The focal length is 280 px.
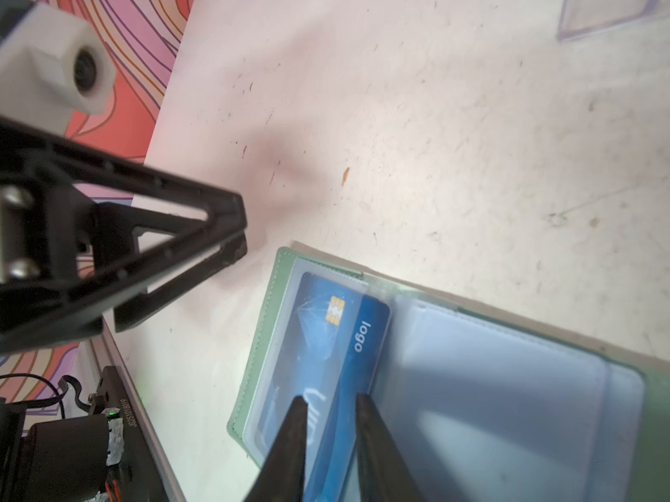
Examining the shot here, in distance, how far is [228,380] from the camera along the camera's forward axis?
18.0 centimetres

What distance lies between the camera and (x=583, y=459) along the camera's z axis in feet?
0.247

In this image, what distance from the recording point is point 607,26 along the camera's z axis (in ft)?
0.303

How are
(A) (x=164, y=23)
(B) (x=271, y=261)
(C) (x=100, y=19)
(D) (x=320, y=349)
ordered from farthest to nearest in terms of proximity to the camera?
1. (A) (x=164, y=23)
2. (C) (x=100, y=19)
3. (B) (x=271, y=261)
4. (D) (x=320, y=349)

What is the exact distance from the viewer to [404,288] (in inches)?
4.58

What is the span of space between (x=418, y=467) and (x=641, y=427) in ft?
0.204

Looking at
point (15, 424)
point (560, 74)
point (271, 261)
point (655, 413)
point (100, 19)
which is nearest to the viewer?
point (655, 413)

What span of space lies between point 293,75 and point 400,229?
155 millimetres

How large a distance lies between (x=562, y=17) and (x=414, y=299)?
0.108m

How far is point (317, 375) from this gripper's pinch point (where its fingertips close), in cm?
3.9

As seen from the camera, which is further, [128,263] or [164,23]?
[164,23]

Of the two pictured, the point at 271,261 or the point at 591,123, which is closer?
the point at 591,123

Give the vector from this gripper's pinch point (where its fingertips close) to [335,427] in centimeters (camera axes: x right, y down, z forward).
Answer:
(0.4, 2.1, 2.6)

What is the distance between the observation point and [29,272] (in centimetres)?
8.8

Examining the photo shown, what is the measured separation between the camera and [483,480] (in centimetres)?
8.7

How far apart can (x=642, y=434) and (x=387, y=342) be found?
0.071 metres

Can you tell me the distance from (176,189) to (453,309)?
118 mm

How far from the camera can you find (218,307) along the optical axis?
0.206m

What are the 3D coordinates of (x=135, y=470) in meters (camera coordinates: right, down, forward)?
(-0.156, 0.161, 0.215)

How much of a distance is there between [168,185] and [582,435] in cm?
15.6

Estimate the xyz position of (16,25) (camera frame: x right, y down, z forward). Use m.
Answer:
(-0.136, -0.091, 0.115)

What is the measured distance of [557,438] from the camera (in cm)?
7.9

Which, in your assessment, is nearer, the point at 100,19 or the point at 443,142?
the point at 443,142

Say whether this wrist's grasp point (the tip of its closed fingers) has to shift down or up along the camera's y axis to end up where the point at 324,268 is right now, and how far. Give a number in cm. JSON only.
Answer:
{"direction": "up", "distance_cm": 4.2}

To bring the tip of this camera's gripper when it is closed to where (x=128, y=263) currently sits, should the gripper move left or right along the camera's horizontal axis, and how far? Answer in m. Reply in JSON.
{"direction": "left", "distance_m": 0.074}

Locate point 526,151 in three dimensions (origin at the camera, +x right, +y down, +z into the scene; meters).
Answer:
(0.066, -0.032, 0.099)

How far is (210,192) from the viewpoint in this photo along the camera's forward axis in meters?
0.121
